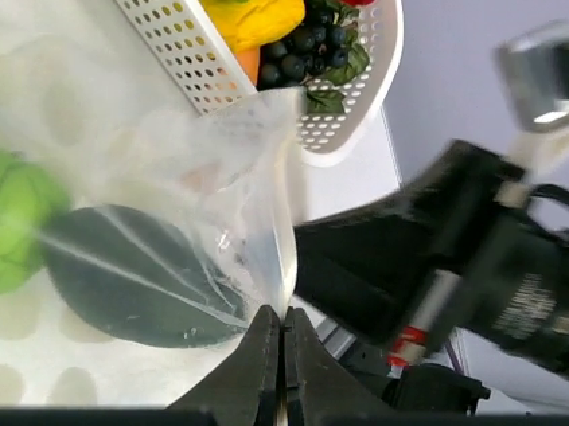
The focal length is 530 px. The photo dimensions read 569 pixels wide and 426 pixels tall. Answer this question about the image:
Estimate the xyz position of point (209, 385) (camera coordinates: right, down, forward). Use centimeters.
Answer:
(-1.3, 2.9, 8.7)

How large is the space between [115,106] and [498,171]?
256mm

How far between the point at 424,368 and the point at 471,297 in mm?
280

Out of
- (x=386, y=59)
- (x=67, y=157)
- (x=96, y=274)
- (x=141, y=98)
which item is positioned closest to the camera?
(x=96, y=274)

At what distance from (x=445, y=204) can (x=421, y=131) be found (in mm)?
503

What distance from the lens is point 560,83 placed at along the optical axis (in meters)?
0.207

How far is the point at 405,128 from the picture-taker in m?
0.712

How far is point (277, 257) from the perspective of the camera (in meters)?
0.147

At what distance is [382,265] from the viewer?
9.26 inches

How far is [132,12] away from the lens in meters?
0.357

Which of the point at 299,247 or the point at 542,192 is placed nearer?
the point at 542,192

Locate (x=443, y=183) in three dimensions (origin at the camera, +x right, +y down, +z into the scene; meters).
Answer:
(0.069, -0.013, 0.228)

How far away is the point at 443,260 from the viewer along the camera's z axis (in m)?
0.222

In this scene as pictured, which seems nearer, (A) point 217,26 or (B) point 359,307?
(B) point 359,307

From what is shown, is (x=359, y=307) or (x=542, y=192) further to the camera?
(x=359, y=307)

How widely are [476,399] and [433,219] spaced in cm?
28.8

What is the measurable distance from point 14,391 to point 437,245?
0.836 ft

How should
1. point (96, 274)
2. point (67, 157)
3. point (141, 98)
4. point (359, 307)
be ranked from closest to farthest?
point (359, 307) < point (96, 274) < point (67, 157) < point (141, 98)

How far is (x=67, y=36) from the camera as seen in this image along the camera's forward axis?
0.338 metres

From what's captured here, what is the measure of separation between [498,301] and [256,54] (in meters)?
0.286

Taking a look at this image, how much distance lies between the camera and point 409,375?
0.468m

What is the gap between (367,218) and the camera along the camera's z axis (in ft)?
0.775

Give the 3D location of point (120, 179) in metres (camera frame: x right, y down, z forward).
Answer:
(-0.111, -0.022, 0.358)
